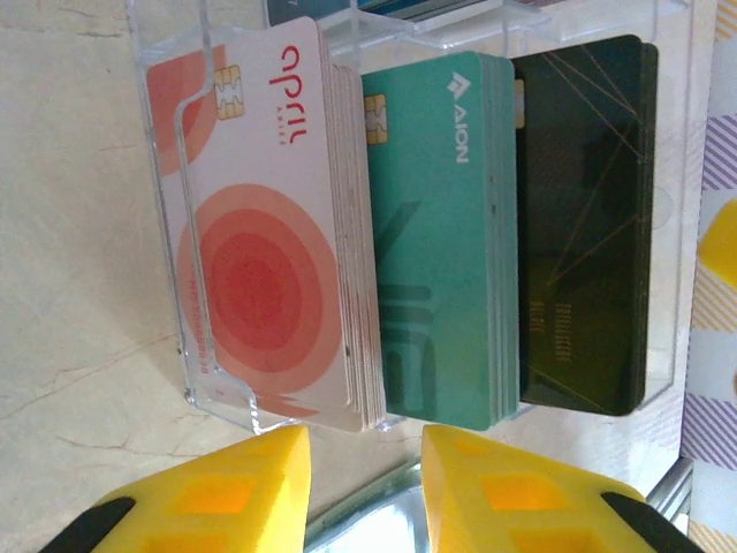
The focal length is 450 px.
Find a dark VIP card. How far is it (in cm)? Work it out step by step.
Position in the image: (587, 133)
Endpoints: (585, 45), (585, 410)
Size in the image = 410 - 45 = 365 px
True size: about 8.4 cm
Depth = focal length * true size / size in the image = 450 * 8.4 / 365 = 10.4 cm
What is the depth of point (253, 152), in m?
0.105
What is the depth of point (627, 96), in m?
0.095
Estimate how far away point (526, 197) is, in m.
0.108
